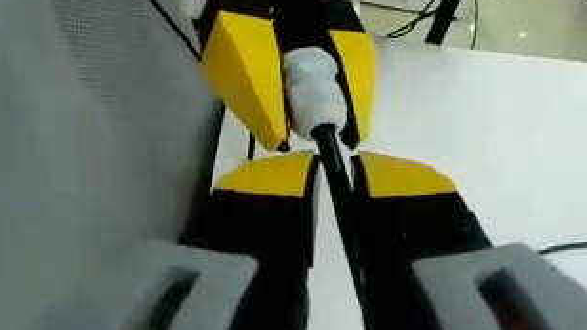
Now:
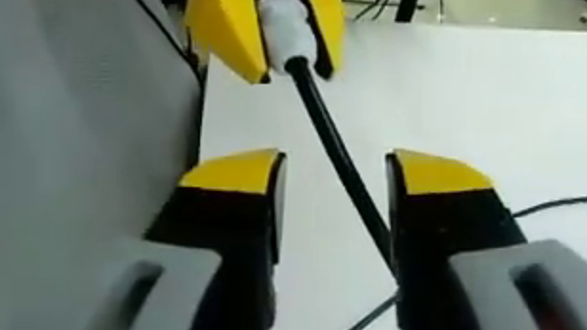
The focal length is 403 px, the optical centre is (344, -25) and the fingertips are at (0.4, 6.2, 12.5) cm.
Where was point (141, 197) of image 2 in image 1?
[156, 211]
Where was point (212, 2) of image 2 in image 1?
[231, 53]
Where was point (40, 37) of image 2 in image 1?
[58, 50]
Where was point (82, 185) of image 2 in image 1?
[96, 200]
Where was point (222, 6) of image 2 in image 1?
[241, 58]
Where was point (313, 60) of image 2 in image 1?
[340, 126]
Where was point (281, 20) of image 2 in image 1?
[307, 79]
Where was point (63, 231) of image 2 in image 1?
[74, 243]
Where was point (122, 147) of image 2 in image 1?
[139, 160]
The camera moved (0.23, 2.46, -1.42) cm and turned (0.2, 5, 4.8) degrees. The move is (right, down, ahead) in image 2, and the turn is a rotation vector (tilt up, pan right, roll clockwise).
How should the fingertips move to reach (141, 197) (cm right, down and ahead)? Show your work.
In image 1: (156, 211)
Lens distortion: too large to triangulate
Depth ≈ 25.9 cm
Right of the camera ≈ -16.4 cm
Down from the camera ≈ 18.0 cm
Offset = (right, down, depth) - fingertips = (-16.4, 18.0, 25.9) - (0.4, 6.2, 12.5) = (-16.8, 11.8, 13.4) cm
Between the fingers? no
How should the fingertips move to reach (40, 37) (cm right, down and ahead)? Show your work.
In image 1: (58, 50)
Lens distortion: too large to triangulate
Depth ≈ 21.0 cm
Right of the camera ≈ -20.2 cm
Down from the camera ≈ 4.1 cm
Offset = (right, down, depth) - fingertips = (-20.2, 4.1, 21.0) - (0.4, 6.2, 12.5) = (-20.6, -2.1, 8.5) cm
Between the fingers? no
